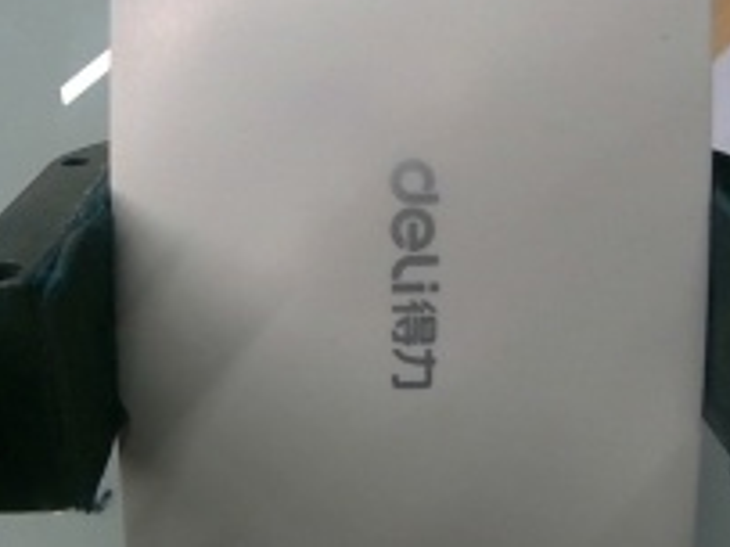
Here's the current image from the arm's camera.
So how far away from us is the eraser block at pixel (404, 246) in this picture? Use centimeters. 9.3 centimetres
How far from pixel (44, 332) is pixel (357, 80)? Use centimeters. 4.4 centimetres
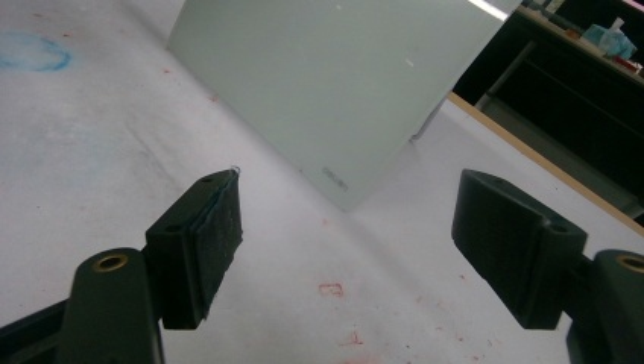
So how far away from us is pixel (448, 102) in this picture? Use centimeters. 43.4 centimetres
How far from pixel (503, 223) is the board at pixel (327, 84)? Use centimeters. 16.3 centimetres
